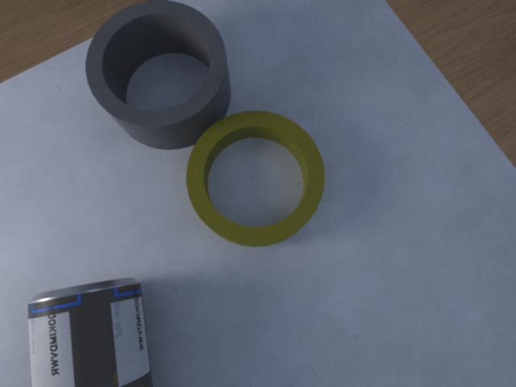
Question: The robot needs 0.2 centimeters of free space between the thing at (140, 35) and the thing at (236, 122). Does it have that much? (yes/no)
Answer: yes

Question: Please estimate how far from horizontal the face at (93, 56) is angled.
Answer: 0°

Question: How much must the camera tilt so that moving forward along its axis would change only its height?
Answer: 12°

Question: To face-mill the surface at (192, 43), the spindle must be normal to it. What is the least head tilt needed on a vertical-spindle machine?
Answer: 90°

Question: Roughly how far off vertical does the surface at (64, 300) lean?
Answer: 87°

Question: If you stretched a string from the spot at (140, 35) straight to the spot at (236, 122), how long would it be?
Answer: 10.2 centimeters

